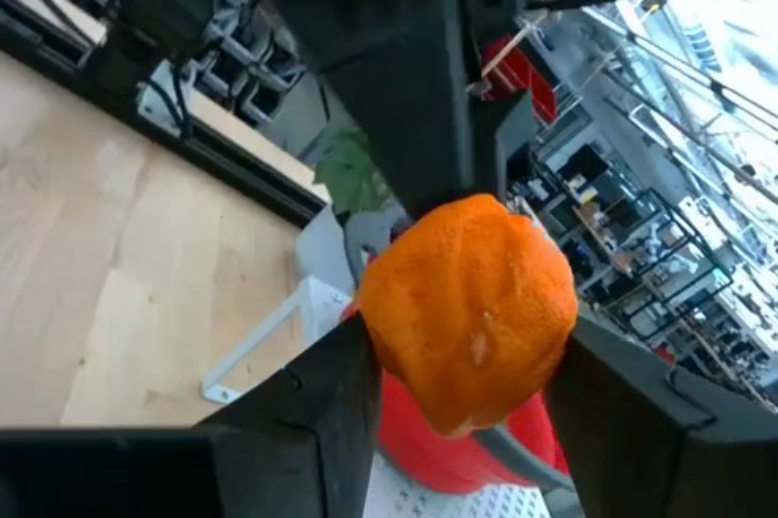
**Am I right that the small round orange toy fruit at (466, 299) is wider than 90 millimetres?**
no

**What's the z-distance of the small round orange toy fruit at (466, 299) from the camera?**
8.4 centimetres

